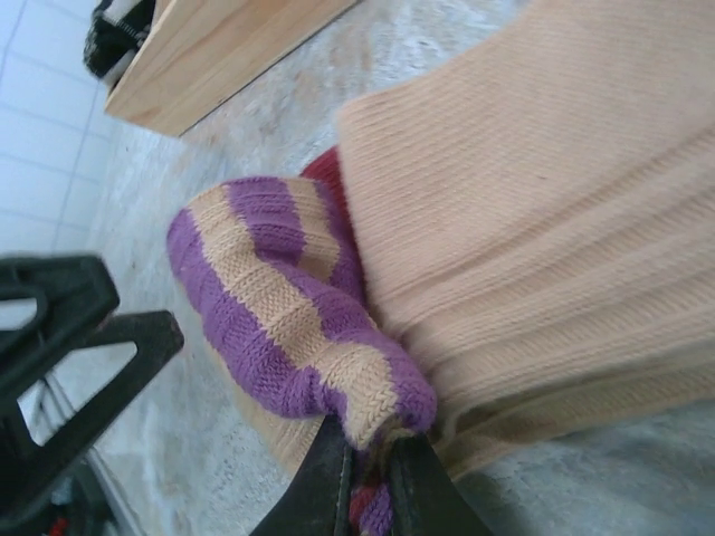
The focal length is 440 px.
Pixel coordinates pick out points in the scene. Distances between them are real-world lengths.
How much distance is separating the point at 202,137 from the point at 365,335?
0.24 meters

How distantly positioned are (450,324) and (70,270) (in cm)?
8.7

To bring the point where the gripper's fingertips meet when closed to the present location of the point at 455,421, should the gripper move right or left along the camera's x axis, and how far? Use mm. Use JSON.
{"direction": "right", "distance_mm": 18}

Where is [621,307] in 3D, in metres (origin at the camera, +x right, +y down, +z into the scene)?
(0.046, 0.007, 0.077)

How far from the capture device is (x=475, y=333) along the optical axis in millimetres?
89

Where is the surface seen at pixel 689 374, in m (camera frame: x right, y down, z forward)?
(0.052, 0.017, 0.069)

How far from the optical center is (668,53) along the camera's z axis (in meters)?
0.08

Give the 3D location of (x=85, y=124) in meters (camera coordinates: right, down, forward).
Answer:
(-0.389, -0.203, 0.609)

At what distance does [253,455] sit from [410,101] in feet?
0.44

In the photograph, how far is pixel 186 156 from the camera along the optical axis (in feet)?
0.99

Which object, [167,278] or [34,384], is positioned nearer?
[34,384]

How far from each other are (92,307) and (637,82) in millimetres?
122

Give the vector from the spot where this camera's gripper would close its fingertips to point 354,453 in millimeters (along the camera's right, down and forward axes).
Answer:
(-3, -3, -20)

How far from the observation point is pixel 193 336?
0.23 meters

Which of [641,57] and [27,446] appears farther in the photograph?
[27,446]

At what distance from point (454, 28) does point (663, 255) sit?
0.09 m

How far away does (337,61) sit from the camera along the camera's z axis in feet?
0.56

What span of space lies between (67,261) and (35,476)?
8.6 cm

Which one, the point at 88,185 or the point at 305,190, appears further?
the point at 88,185

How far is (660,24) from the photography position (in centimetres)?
8.0

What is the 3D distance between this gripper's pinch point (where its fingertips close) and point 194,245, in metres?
0.06

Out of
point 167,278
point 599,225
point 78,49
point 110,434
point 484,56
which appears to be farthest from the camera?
point 78,49

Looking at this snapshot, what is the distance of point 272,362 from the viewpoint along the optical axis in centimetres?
8.7

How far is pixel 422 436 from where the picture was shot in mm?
76

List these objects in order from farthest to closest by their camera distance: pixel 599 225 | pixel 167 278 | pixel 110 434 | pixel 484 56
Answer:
pixel 110 434 > pixel 167 278 > pixel 484 56 > pixel 599 225

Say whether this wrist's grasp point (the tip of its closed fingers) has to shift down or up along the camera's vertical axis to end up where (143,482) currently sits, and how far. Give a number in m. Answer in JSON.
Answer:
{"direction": "down", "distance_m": 0.085}

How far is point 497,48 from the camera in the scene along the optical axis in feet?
0.33
